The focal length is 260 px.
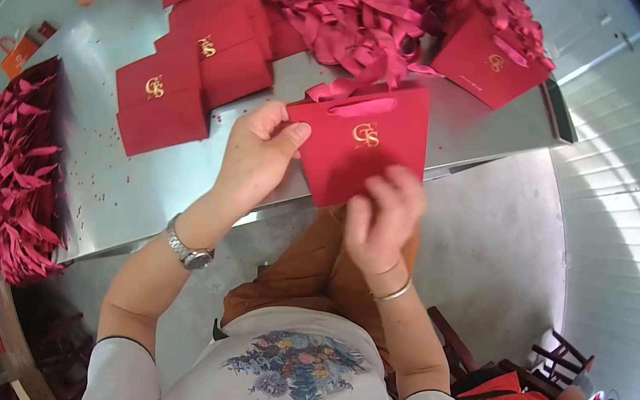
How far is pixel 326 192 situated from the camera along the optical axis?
0.306 m

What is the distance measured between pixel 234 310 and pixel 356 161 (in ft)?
1.113

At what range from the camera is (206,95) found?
29.0cm

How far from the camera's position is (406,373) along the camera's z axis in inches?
11.26

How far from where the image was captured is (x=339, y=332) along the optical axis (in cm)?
34.5

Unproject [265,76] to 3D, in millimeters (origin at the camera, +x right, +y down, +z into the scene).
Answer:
(-67, -161, 301)

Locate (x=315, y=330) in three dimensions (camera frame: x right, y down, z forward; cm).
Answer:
(-0.5, 18.4, 33.3)

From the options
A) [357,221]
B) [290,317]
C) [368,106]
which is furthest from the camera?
[290,317]

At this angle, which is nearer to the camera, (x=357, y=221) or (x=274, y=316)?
(x=357, y=221)

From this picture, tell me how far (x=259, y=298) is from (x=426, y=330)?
27.9cm

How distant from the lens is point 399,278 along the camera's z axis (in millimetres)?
305

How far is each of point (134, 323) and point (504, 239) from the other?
1640 mm

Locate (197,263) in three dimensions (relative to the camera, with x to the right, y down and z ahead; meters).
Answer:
(-0.121, 0.062, 0.229)

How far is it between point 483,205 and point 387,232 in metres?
1.198

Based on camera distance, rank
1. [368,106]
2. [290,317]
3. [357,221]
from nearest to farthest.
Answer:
[368,106], [357,221], [290,317]

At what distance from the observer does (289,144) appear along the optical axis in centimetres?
23.1

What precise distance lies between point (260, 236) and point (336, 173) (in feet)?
2.696

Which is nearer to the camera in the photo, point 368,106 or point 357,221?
point 368,106

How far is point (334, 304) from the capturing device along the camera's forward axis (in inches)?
16.50

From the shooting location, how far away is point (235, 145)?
0.212m

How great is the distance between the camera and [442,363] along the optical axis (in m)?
0.278

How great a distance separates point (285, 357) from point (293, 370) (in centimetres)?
2.5
